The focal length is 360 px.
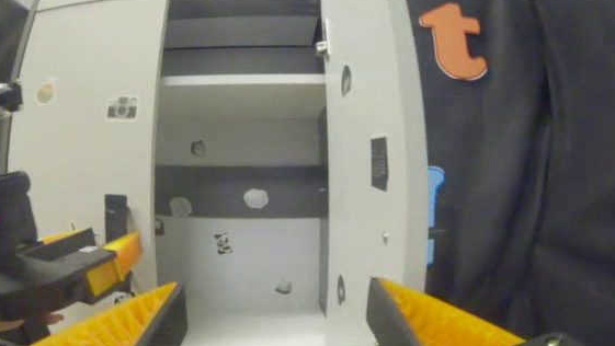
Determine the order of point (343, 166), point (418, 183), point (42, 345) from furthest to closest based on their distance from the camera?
point (343, 166)
point (418, 183)
point (42, 345)

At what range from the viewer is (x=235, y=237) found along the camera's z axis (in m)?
0.673

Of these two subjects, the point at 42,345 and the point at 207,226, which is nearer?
the point at 42,345

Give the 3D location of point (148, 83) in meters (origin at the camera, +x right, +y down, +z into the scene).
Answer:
(-0.201, -0.126, 0.395)

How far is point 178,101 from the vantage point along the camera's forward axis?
0.526 meters

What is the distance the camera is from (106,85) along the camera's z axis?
387 millimetres

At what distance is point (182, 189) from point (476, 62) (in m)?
0.754

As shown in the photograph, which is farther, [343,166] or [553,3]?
[553,3]

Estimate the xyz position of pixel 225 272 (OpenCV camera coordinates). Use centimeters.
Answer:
(-16.1, 23.1, 66.9)

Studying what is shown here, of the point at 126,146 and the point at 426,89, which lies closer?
the point at 126,146

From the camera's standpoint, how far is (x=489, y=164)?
2.443ft

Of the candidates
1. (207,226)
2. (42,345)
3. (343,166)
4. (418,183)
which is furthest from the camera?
(207,226)

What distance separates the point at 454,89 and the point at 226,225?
2.023 ft

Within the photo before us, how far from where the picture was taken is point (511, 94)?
0.734 m

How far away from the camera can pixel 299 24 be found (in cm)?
55.2

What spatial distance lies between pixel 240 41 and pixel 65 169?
43.2 cm

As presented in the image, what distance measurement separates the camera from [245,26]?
55.4cm

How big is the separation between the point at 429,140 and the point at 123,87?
2.074ft

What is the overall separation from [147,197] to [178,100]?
210mm

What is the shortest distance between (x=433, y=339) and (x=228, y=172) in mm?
611

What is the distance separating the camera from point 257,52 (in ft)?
2.232

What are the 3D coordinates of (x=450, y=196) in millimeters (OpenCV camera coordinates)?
(328, 66, 756)

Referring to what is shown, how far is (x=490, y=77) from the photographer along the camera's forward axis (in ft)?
2.453
